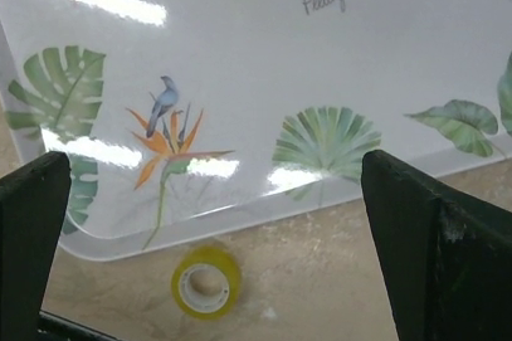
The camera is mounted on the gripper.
- Please report the distance between the lens and the tape roll. Answer in a sentence.
- I'd say 34.2 cm.
- Edge to edge, how wide is the tape roll? Tell me briefly.
- Best guess: 4.8 cm.
